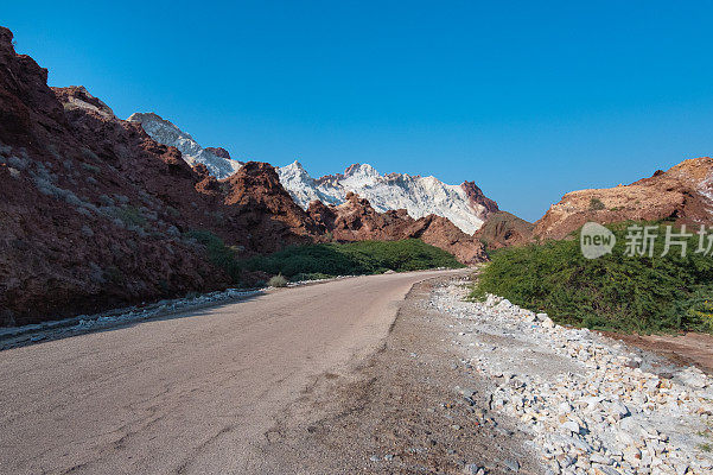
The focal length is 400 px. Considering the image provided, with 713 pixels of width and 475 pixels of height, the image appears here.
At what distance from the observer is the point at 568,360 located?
5981 millimetres

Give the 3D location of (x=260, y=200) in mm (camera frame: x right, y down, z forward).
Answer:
(-9443, -3660, 39868)

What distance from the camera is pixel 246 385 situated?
4.49 meters

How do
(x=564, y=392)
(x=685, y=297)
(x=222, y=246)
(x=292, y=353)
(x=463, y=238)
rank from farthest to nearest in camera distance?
(x=463, y=238) > (x=222, y=246) > (x=685, y=297) > (x=292, y=353) > (x=564, y=392)

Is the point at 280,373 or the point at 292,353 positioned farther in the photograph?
the point at 292,353

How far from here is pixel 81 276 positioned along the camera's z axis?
963 centimetres

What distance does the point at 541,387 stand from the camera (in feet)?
15.3

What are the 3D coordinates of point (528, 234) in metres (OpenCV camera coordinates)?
(22.01, -0.33, 50.08)

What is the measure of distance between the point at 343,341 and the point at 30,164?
12.0m

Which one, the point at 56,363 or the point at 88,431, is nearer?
the point at 88,431

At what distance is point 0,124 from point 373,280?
16.5 meters

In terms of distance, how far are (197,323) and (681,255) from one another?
423 inches

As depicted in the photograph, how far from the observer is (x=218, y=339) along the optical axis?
262 inches

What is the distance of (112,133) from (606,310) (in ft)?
114

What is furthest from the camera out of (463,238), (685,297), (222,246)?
(463,238)

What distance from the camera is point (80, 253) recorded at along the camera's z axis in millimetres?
10088

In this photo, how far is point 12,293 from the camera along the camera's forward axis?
798cm

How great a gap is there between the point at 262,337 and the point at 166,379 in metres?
2.39

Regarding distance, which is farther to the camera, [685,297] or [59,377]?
[685,297]

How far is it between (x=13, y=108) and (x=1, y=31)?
614 centimetres

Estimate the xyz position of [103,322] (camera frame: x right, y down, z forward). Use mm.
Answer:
(-5119, 1734, 8261)

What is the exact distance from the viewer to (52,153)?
14.7 m

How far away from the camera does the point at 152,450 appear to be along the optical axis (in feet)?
9.82
